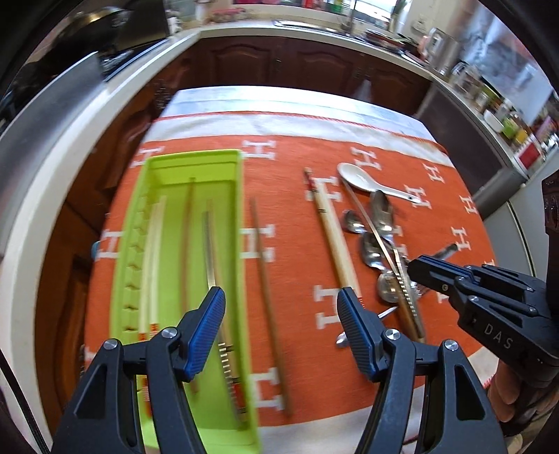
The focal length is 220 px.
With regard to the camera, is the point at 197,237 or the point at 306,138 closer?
the point at 197,237

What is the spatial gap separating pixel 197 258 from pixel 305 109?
0.353m

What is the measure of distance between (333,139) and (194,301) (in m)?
0.319

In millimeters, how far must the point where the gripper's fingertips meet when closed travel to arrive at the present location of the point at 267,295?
78

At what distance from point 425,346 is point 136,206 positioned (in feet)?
0.839

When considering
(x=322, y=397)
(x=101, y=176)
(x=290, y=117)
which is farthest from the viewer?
(x=290, y=117)

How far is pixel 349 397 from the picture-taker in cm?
16.3

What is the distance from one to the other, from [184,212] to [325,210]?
0.168 m

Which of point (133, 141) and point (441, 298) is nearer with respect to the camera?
point (441, 298)

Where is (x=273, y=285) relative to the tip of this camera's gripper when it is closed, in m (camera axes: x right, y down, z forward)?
(-0.004, 0.013, 0.081)

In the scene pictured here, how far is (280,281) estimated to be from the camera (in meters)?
0.214

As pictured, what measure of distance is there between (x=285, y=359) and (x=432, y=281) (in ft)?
0.472

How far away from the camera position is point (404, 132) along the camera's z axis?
0.406 metres

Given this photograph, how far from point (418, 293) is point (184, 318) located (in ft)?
0.833

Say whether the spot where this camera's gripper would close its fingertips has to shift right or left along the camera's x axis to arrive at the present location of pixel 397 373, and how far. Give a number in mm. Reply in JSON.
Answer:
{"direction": "right", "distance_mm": 40}

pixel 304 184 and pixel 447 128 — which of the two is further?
pixel 447 128

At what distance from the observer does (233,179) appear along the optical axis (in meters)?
0.261

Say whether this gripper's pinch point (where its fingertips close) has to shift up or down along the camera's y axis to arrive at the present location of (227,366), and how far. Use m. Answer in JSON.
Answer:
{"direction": "down", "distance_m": 0.082}

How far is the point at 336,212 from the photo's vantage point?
26.0 cm

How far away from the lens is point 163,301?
18.7 cm

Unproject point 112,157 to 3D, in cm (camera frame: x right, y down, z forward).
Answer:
(-30.0, -14.6, 28.4)

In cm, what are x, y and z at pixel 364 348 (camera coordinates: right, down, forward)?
(3.4, 4.4, 7.2)

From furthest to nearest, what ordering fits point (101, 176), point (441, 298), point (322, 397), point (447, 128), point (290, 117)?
1. point (447, 128)
2. point (290, 117)
3. point (101, 176)
4. point (441, 298)
5. point (322, 397)

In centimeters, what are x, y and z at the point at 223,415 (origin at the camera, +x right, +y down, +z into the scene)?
(-5.1, 16.6, 14.4)

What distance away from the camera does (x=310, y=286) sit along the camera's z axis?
21.5 centimetres

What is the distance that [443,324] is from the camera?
20.4 cm

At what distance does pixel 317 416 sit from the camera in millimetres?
152
